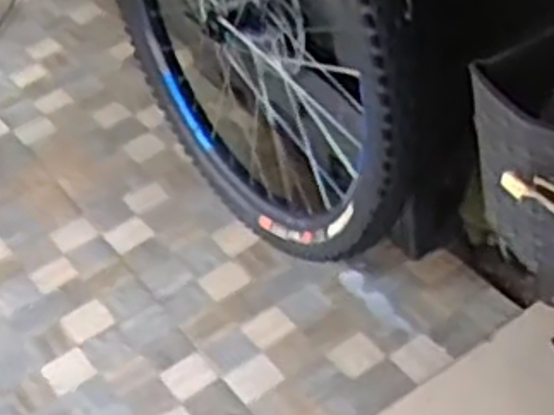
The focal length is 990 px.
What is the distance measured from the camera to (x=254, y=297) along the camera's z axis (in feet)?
4.93

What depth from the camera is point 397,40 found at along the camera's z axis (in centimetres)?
112.5

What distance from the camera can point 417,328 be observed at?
1426 millimetres

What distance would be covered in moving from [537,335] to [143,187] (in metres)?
0.74

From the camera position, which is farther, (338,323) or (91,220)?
(91,220)

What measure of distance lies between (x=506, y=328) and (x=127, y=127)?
2.814 ft

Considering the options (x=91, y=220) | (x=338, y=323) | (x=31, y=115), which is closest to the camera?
(x=338, y=323)

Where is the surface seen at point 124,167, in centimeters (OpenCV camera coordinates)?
(-27.1, -7.1, 180.2)

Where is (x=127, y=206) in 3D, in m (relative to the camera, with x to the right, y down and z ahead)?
(-0.254, -0.001, 1.729)

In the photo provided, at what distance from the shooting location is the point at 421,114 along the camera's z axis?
4.144 ft

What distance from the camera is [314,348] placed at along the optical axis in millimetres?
1436

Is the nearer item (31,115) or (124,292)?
(124,292)

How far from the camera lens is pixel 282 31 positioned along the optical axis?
140.8 cm

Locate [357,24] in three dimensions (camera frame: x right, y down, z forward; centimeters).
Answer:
(9.3, -21.0, 114.4)

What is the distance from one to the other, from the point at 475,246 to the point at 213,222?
43.0 cm

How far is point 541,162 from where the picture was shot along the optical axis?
32.12 inches

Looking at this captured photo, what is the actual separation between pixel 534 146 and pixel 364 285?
0.72m

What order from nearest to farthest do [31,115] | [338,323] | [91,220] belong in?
1. [338,323]
2. [91,220]
3. [31,115]

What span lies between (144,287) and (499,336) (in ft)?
1.86

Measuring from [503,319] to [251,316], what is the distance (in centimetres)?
37.5

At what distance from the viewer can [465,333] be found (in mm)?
1402

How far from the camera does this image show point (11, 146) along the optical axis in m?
1.94
